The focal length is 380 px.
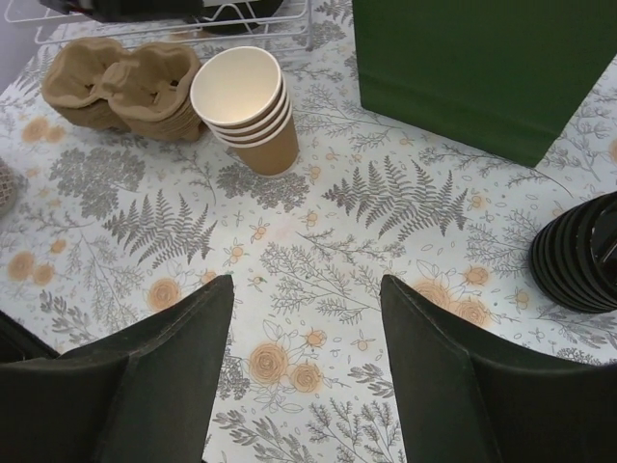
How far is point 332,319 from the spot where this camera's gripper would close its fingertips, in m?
0.249

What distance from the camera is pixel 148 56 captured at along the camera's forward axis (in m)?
0.461

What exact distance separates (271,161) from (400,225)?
0.157 metres

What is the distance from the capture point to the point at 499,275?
1.220 ft

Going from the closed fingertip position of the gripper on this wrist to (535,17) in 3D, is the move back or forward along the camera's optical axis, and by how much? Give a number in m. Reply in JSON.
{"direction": "forward", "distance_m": 0.116}

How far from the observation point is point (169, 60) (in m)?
0.453

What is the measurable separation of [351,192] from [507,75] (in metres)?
0.187

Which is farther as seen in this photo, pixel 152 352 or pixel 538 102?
pixel 538 102

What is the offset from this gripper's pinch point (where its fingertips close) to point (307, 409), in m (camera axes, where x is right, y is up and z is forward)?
(0.000, -0.148, 0.214)

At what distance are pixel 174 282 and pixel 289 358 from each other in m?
0.162

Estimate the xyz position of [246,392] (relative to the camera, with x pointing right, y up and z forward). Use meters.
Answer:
(-0.063, -0.157, 0.380)

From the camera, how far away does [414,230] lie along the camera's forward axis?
40.4 centimetres

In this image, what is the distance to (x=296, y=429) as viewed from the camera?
359 mm

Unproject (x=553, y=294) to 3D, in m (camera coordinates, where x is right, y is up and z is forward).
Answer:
(0.216, -0.052, 0.331)

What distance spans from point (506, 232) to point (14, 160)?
67.0 centimetres

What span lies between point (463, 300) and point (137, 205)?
40.1cm

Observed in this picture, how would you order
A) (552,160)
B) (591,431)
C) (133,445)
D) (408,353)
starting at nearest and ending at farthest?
(591,431) → (133,445) → (408,353) → (552,160)

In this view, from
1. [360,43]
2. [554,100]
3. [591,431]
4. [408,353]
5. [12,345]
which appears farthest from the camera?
[12,345]

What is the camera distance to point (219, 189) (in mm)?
469

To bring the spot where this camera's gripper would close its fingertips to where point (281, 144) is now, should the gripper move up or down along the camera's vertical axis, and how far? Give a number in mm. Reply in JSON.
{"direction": "up", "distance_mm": 115}

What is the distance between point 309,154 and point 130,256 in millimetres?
251

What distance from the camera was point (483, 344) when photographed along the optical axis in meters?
0.081

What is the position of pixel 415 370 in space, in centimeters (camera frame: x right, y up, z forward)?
(2.9, -3.6, 10.1)

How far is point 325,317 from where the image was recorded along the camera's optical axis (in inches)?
15.36

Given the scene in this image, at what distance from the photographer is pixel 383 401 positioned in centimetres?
35.3

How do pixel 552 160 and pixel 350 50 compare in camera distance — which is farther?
pixel 350 50

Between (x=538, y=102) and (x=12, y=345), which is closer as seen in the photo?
(x=538, y=102)
